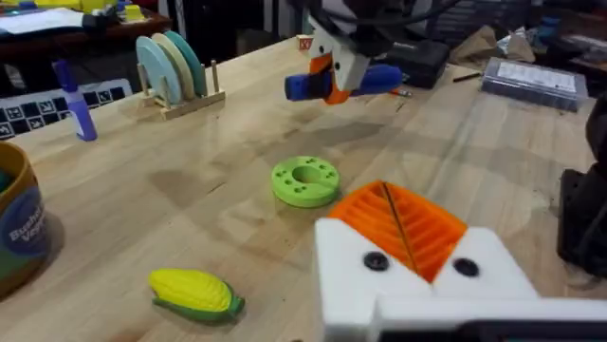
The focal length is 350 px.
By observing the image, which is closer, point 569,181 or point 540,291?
point 540,291

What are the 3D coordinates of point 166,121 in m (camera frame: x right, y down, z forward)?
(-0.226, -0.090, 0.580)

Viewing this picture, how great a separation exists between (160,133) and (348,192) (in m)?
0.31

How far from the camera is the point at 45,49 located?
3.959 ft

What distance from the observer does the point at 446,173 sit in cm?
50.6

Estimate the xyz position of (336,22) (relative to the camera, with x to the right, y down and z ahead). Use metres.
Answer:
(0.042, -0.181, 0.412)

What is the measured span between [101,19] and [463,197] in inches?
54.99

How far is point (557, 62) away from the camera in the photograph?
1.40 meters

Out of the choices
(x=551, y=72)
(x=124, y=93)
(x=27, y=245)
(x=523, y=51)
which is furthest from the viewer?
(x=124, y=93)

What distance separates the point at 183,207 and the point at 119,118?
267mm

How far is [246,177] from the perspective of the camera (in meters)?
0.47

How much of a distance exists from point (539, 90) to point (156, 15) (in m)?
1.50

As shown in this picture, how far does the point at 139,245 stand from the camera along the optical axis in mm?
367

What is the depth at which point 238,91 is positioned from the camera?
2.264 ft

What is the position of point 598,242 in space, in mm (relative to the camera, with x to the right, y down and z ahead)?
(331, 75, 383)

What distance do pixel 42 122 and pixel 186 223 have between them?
4.315 ft

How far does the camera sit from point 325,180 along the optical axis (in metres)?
0.44

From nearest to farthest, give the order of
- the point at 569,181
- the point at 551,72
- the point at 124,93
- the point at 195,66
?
the point at 569,181 < the point at 195,66 < the point at 551,72 < the point at 124,93

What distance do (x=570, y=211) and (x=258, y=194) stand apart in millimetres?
389

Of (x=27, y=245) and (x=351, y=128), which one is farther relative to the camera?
(x=351, y=128)

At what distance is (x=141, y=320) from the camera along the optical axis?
0.30m

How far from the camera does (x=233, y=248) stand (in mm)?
370

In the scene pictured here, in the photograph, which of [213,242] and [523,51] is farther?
[523,51]
